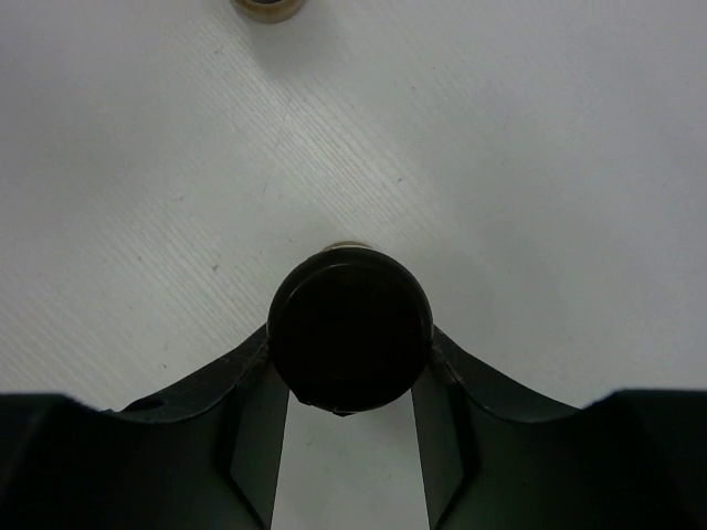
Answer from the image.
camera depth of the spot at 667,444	3 centimetres.
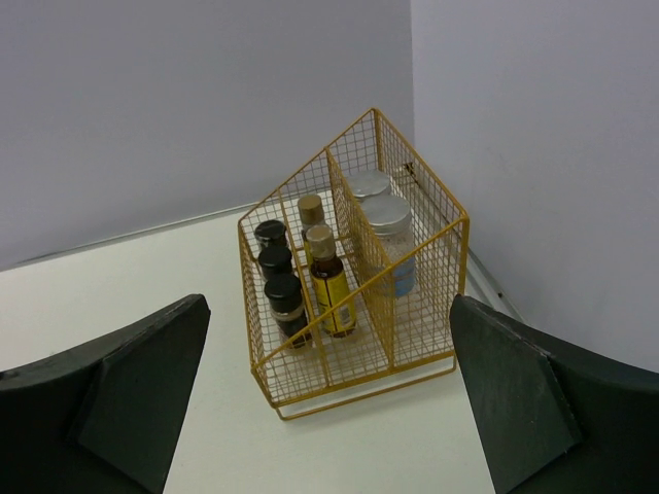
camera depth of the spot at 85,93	66 centimetres.
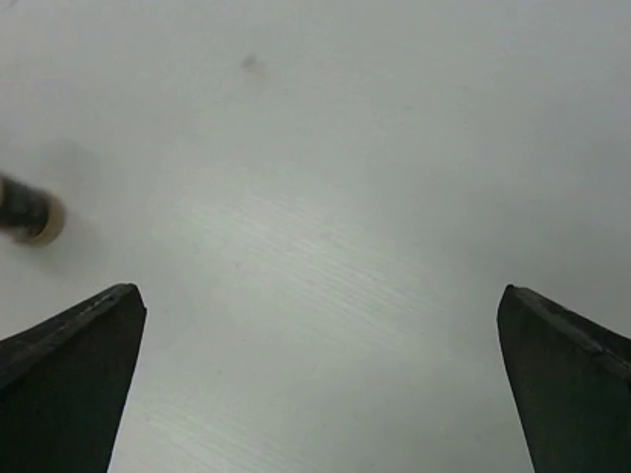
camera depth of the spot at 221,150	39 centimetres.
